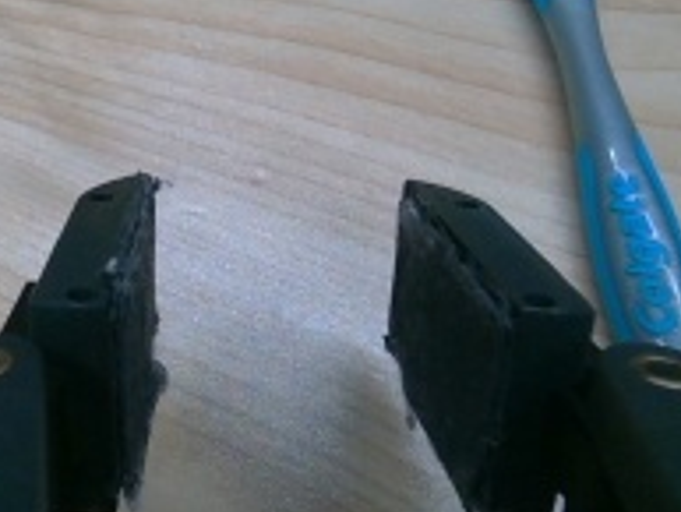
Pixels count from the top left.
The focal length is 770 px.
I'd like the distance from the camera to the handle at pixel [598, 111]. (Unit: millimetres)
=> 141 millimetres
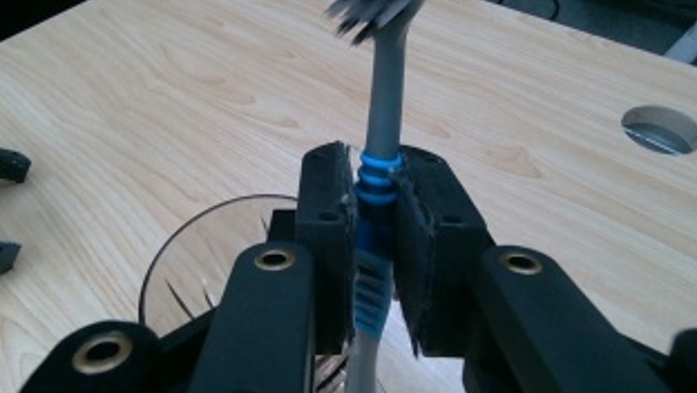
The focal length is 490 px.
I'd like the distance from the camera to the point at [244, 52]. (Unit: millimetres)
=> 432 millimetres
